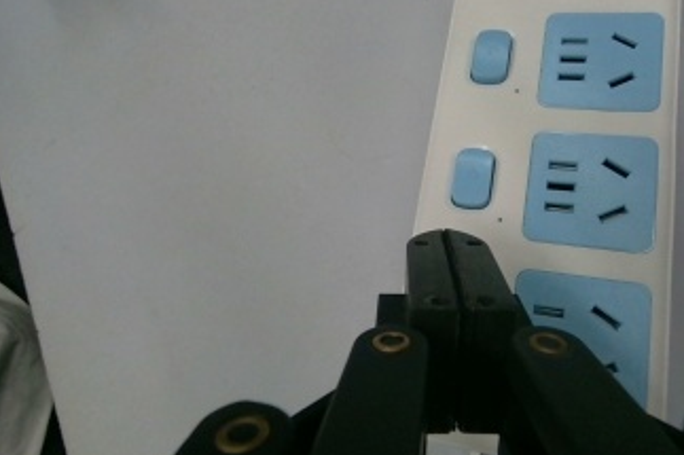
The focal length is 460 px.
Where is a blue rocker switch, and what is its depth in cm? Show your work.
Pixel: (473, 178)
Endpoints: (468, 209), (477, 148)
Size in the image = √((477 - 468)² + (209 - 148)²) = 62 px
Physical size ≈ 1.9 cm
Depth = focal length · physical size / size in the image = 460 · 1.9 / 62 = 14.1 cm
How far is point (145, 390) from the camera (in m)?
0.18
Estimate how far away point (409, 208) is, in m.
0.17
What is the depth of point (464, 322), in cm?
7.2
